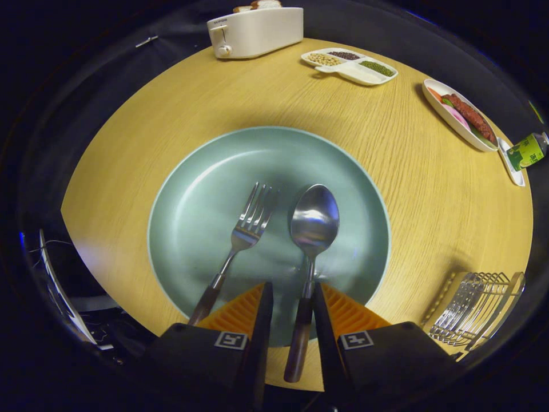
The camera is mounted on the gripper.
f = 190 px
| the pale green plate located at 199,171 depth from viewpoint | 17 cm. |
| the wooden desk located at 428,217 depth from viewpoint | 15 cm. |
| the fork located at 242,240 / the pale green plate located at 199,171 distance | 8 cm. |
